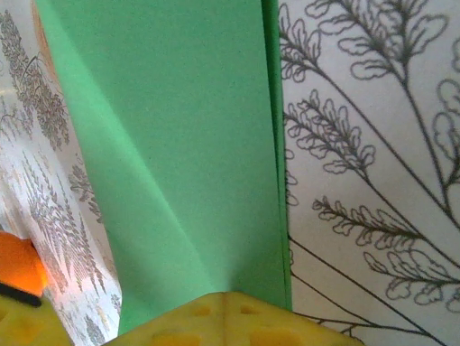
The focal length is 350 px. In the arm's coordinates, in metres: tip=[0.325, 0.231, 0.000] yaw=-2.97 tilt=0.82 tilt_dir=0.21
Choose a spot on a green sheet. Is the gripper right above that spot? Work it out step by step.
Green sheet: at (155, 40)
Going straight down, the gripper lands at: (232, 306)
Error right in the picture ≈ -0.023 m
Error up in the picture ≈ 0.066 m
Picture right, in the arm's axes = (cos(yaw), sin(yaw)) = (cos(-2.97), sin(-2.97)) = (-0.985, -0.171)
Picture up, in the arm's axes = (-sin(yaw), cos(yaw)) = (0.171, -0.985)
Move = error right × picture right + error up × picture up = -0.023 × (-0.985, -0.171) + 0.066 × (0.171, -0.985) = (0.034, -0.061) m
New position = tip + move = (0.325, 0.231) + (0.034, -0.061) = (0.359, 0.170) m
Length of the move = √(0.034² + (-0.061)²) = 0.070 m
Lined up (within 0.02 m)? 0.070 ≥ 0.02, so no
